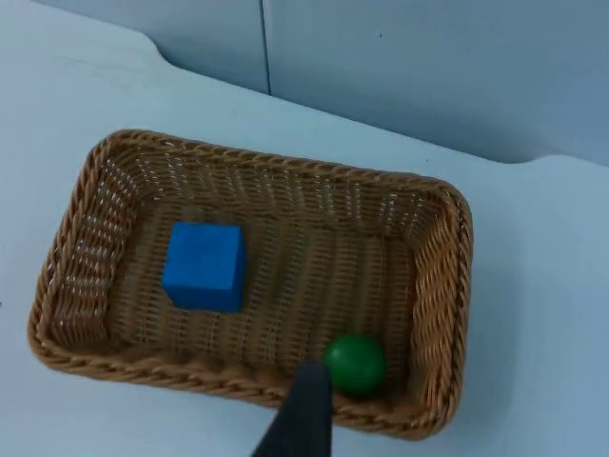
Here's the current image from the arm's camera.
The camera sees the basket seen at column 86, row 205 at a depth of forty-three centimetres.
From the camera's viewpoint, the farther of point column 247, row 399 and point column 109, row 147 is point column 109, row 147.
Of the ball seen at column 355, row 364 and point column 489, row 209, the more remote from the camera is point column 489, row 209.
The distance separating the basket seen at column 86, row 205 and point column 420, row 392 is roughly twenty-eight centimetres.
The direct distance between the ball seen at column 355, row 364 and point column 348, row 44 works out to twenty-eight centimetres.
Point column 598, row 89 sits forty-five centimetres from the camera.
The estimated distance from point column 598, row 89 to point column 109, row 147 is thirty-eight centimetres.
